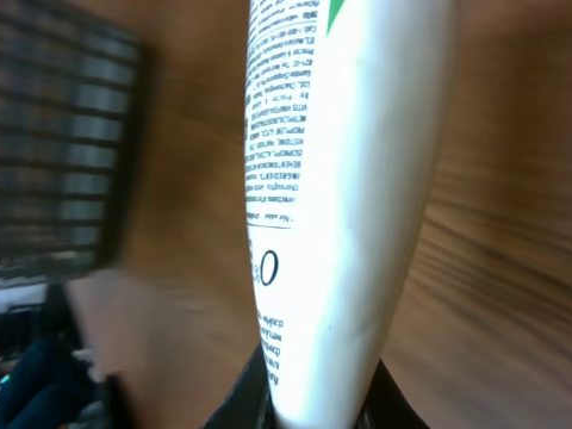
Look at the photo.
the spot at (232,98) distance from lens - 36.5 cm.
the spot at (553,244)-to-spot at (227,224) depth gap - 20.2 cm.
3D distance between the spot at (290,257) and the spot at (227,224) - 28.6 cm.
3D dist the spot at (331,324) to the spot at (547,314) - 13.0 cm.
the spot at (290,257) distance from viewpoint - 6.8 cm.
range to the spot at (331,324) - 6.3 cm.
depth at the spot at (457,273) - 17.8 cm.
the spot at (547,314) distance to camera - 14.7 cm.
